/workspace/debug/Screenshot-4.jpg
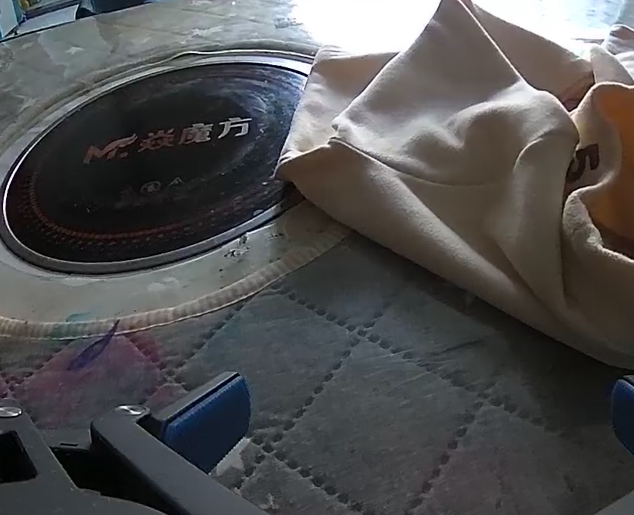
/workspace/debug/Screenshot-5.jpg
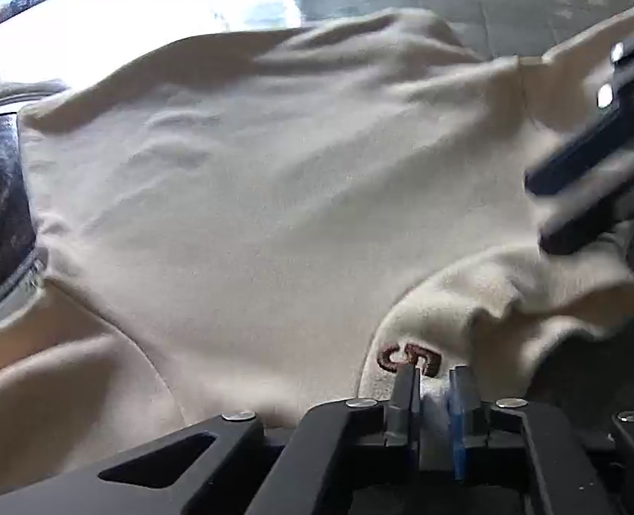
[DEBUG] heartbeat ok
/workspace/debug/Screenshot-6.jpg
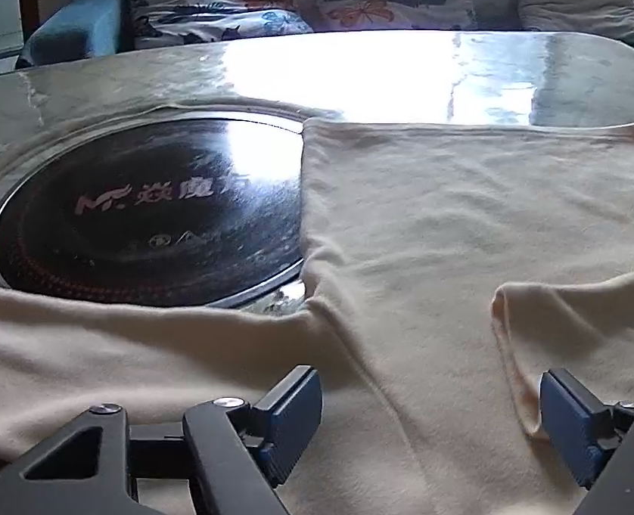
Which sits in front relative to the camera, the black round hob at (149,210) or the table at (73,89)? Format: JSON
{"estimate": "black round hob"}
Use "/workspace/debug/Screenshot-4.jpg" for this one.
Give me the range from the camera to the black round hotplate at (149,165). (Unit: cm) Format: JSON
{"estimate_cm": 32.7}
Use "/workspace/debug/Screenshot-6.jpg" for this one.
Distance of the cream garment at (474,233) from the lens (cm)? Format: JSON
{"estimate_cm": 27.9}
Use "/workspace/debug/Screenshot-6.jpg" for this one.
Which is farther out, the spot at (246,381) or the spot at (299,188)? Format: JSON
{"estimate": "spot at (299,188)"}
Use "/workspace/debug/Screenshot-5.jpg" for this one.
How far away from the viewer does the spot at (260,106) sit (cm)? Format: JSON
{"estimate_cm": 32.1}
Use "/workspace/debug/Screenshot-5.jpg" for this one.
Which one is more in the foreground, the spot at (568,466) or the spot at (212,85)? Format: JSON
{"estimate": "spot at (568,466)"}
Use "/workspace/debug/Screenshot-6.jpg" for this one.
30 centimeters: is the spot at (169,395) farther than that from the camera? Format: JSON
{"estimate": false}
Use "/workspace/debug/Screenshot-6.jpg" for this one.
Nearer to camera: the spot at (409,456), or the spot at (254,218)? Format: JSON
{"estimate": "spot at (409,456)"}
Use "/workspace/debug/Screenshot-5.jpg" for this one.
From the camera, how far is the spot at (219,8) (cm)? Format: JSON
{"estimate_cm": 44.8}
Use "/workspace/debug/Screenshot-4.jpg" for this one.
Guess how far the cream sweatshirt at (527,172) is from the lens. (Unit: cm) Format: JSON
{"estimate_cm": 19.1}
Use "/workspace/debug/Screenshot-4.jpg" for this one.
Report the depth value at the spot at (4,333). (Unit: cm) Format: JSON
{"estimate_cm": 23.2}
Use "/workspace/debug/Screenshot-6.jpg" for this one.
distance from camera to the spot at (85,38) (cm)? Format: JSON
{"estimate_cm": 124.6}
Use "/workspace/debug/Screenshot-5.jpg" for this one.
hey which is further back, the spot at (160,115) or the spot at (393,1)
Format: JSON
{"estimate": "spot at (393,1)"}
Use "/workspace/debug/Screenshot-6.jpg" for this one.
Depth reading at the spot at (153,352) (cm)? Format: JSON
{"estimate_cm": 21.7}
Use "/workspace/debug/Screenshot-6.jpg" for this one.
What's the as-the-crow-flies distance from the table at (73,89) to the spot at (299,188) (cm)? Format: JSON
{"estimate_cm": 30.9}
